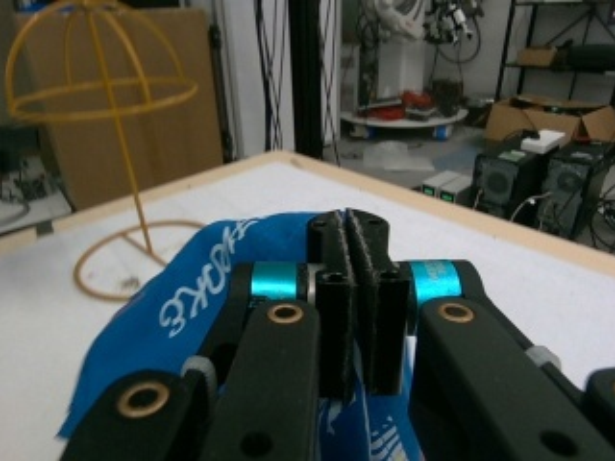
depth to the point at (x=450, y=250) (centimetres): 45.9
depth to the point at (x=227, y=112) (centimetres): 206.8
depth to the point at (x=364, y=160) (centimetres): 263.2
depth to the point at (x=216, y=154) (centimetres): 210.7
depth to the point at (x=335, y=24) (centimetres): 206.9
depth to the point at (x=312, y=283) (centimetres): 8.7
